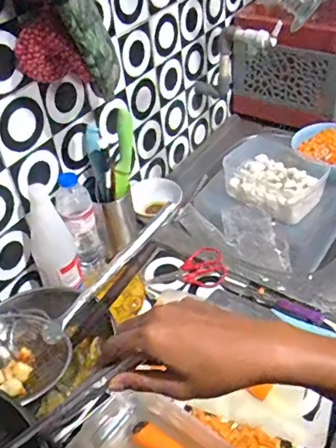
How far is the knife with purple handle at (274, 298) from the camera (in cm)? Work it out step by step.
Opposite edges: (224, 279), (324, 322)
True size ≈ 20.2 cm
Size in pixels = sqrt((324 - 224)^2 + (322 - 279)^2) = 109 px
Focal length ≈ 480 px
Distance = focal length * true size / size in pixels = 480 * 20.2 / 109 = 89.0 cm
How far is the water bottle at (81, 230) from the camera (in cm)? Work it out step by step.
Opposite edges: (60, 173), (102, 269)
True size ≈ 19.4 cm
Size in pixels = sqrt((102 - 60)^2 + (269 - 173)^2) = 105 px
Distance = focal length * true size / size in pixels = 480 * 19.4 / 105 = 88.7 cm
